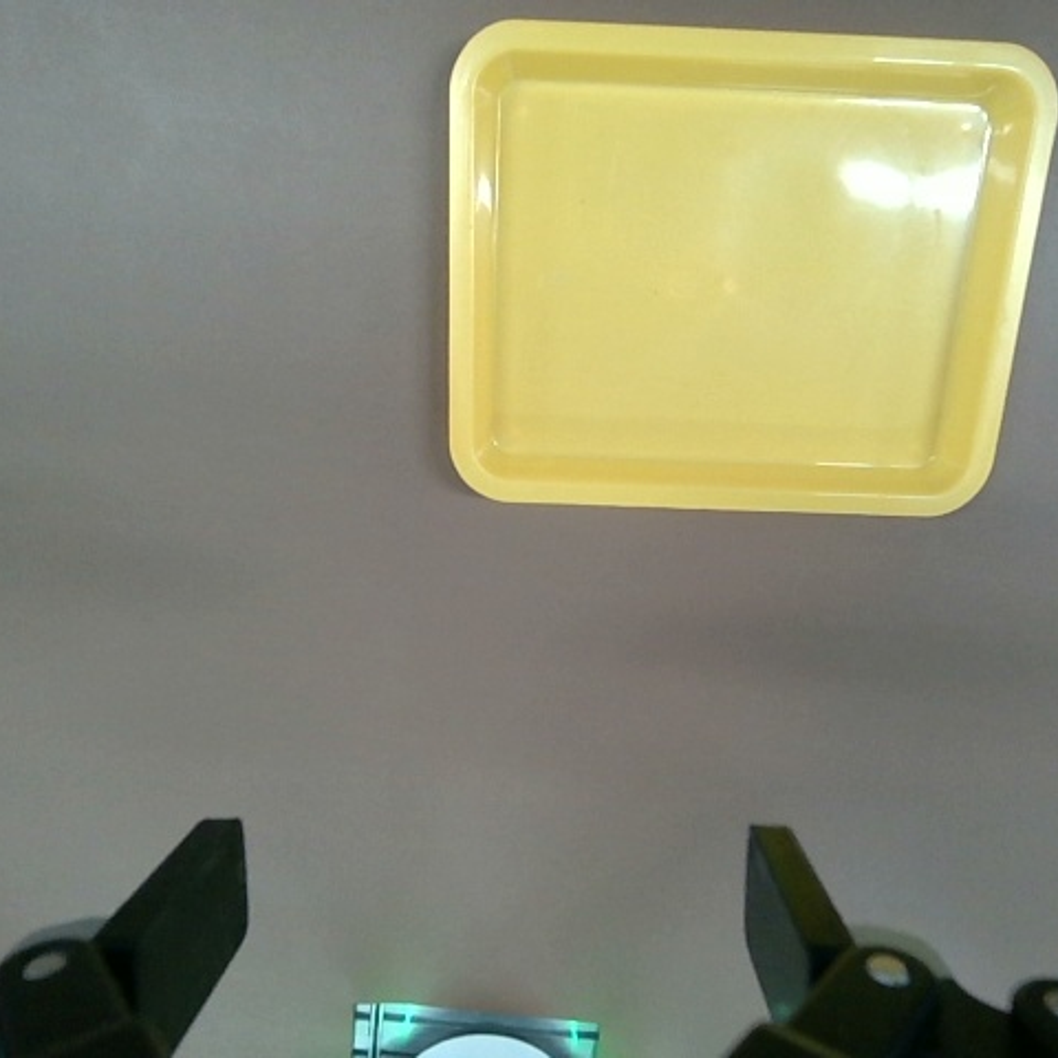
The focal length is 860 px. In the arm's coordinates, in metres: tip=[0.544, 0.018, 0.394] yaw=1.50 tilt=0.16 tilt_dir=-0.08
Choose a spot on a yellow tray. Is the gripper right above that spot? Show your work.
Yellow tray: pixel (739, 247)
Spot straight below the gripper: (537, 462)
Offset right in the picture ≈ 0.121 m
Offset up in the picture ≈ 0.128 m
Picture right, in the arm's axes = (cos(yaw), sin(yaw)) = (cos(1.50), sin(1.50)) = (0.071, 0.997)
Picture up, in the arm's axes = (-sin(yaw), cos(yaw)) = (-0.997, 0.071)
Move = offset right × picture right + offset up × picture up = 0.121 × (0.071, 0.997) + 0.128 × (-0.997, 0.071) = (-0.119, 0.130) m
Goal = tip + move = (0.544, 0.018) + (-0.119, 0.130) = (0.425, 0.148) m
Distance to move = √((-0.119)² + 0.130²) = 0.176 m
Lined up (within 0.02 m)? 0.176 ≥ 0.02, so no
